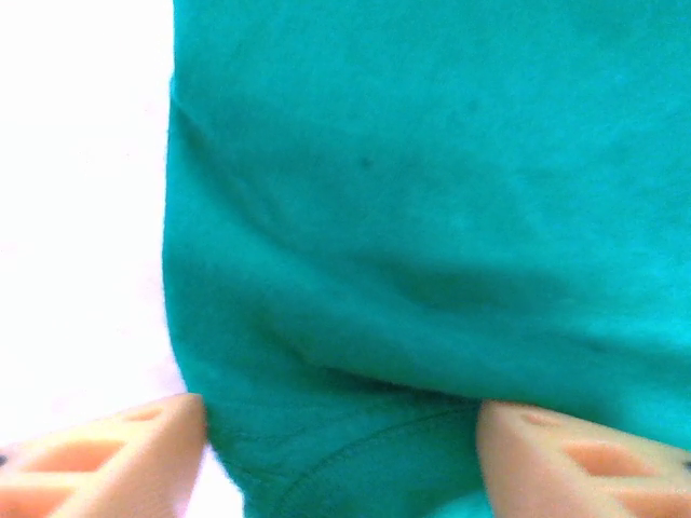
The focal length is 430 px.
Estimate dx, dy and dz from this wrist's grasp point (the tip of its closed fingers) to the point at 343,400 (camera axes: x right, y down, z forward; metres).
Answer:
(0.001, 0.000, 0.010)

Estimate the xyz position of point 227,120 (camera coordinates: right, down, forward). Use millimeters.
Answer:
(-28, -35, 106)

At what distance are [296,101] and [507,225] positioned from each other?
58mm

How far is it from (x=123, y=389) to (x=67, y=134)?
78 millimetres

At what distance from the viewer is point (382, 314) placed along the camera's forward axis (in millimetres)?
100

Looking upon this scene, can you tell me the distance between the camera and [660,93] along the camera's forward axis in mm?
93

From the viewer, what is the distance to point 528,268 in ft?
0.315

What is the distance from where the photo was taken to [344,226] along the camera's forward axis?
0.335 feet

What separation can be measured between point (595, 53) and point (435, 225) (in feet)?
0.170

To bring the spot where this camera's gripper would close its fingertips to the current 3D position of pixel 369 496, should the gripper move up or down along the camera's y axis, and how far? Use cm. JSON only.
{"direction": "down", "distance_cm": 2.1}

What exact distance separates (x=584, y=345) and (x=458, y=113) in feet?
0.199

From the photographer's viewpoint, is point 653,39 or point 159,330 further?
point 159,330

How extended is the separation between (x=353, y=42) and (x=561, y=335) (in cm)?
8.5

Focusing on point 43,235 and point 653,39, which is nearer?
point 653,39

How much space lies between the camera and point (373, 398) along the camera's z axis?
0.341 ft

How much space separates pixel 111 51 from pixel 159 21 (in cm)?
1.7

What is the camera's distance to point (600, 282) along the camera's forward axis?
9.5 centimetres

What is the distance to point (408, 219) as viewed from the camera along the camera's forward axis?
0.327 ft

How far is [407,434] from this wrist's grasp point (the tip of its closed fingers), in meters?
0.019

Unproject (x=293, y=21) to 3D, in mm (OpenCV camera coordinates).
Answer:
(-11, -59, 103)

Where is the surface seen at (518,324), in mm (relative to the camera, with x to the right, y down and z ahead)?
(42, 14, 99)

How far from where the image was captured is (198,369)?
105mm

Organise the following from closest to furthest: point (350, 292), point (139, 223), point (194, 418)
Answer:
point (194, 418), point (350, 292), point (139, 223)

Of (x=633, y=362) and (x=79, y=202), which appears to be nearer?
(x=633, y=362)

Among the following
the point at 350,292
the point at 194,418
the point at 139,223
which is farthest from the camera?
the point at 139,223

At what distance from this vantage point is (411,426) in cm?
10.2

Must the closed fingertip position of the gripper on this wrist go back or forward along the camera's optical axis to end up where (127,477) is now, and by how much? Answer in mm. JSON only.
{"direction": "back", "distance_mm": 33}
